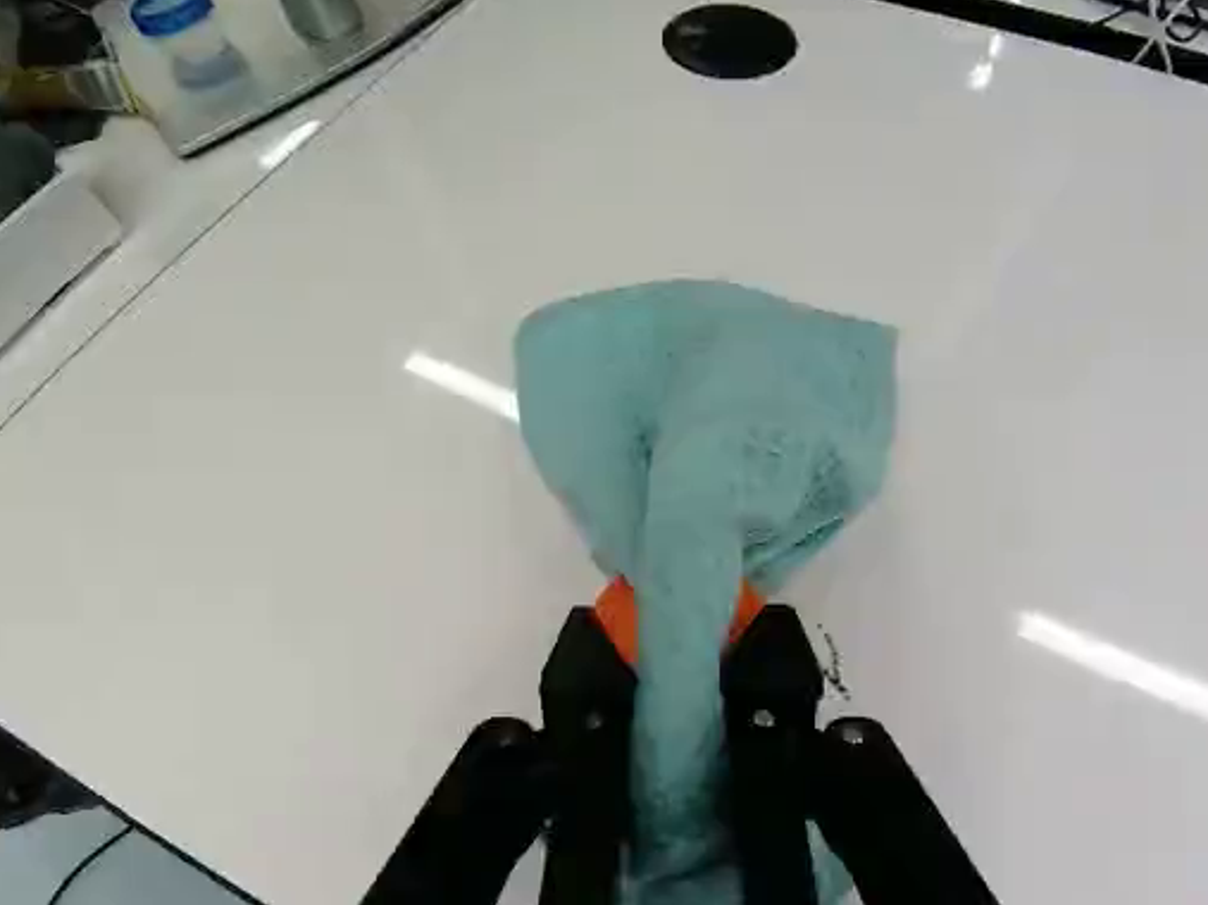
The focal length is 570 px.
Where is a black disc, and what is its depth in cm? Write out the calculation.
Location: (730, 41)
Opposite edges: (663, 41), (796, 41)
Apparent size = 796 - 663 = 133 px
Physical size: about 8.8 cm
Distance from the camera = focal length * physical size / apparent size = 570 * 8.8 / 133 = 37.7 cm
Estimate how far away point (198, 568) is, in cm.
21.9
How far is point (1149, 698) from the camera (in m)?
0.199
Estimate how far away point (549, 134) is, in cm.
33.3
